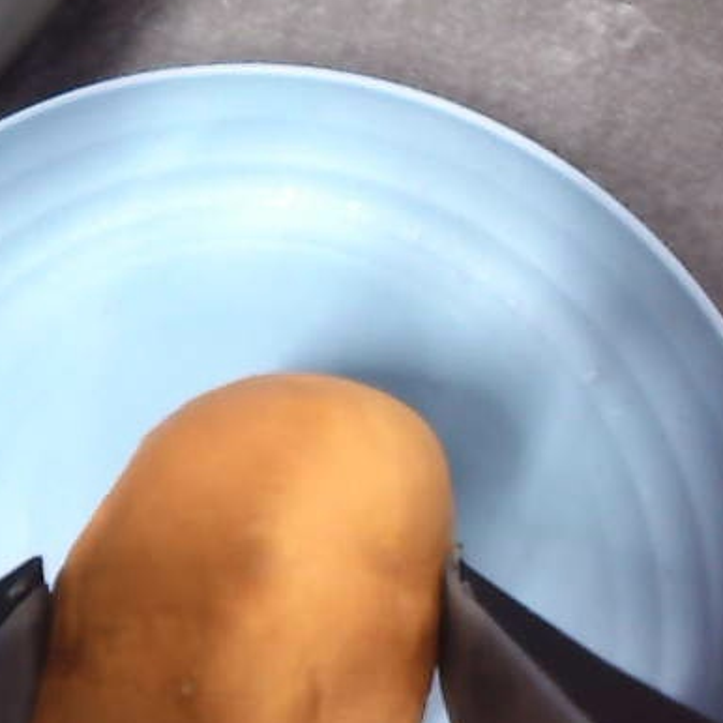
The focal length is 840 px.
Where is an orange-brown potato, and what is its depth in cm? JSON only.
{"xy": [246, 630], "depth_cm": 10.2}
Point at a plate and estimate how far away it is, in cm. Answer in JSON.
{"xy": [148, 240], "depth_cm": 17.9}
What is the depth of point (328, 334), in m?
0.172
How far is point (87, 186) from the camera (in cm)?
17.5
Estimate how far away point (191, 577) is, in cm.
10.7
